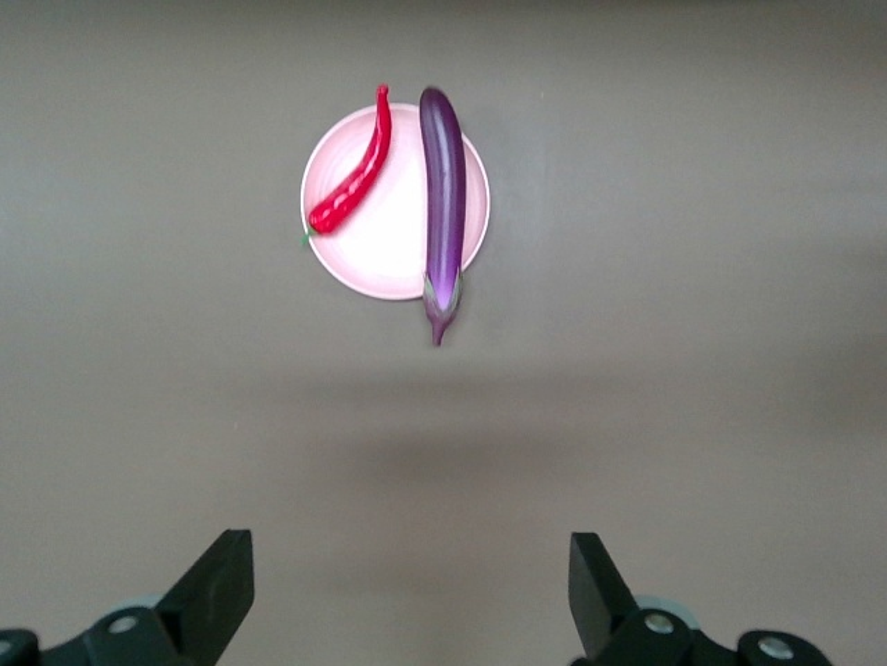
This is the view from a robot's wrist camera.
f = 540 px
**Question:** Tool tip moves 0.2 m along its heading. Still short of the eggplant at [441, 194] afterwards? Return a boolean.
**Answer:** True

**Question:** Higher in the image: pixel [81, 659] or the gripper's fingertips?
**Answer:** The gripper's fingertips

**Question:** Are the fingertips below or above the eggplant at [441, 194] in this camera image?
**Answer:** Below

